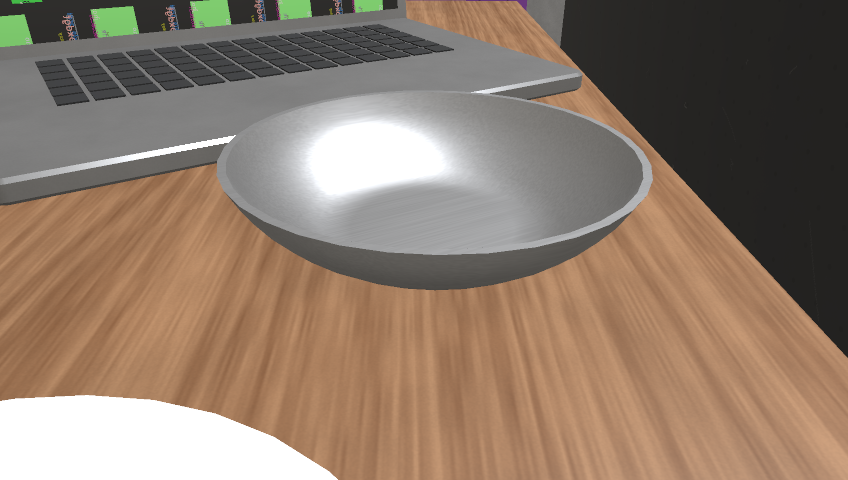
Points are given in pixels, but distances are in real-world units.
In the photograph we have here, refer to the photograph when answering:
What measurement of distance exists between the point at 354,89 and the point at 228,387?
24.4cm

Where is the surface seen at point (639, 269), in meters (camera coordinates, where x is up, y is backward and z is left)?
(-0.010, -0.227, -0.076)

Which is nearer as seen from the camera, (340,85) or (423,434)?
(423,434)

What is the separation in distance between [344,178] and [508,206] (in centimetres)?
7.0

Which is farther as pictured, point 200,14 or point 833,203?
point 200,14

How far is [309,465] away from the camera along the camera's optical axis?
121mm

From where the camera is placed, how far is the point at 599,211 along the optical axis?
0.226m

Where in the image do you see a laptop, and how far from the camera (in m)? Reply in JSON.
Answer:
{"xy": [210, 78], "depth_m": 0.393}

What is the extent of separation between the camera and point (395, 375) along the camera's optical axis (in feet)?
0.578

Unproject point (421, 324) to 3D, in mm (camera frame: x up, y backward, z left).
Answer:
(-26, -197, 1)

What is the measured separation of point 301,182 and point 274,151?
0.053 feet

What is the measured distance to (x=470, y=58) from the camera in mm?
450

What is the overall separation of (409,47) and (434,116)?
0.200 meters

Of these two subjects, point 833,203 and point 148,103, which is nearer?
point 833,203

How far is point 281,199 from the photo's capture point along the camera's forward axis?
0.240 metres

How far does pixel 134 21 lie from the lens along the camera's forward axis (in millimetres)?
466

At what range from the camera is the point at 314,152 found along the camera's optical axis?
0.270 m

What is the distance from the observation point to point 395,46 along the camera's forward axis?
47.6 cm
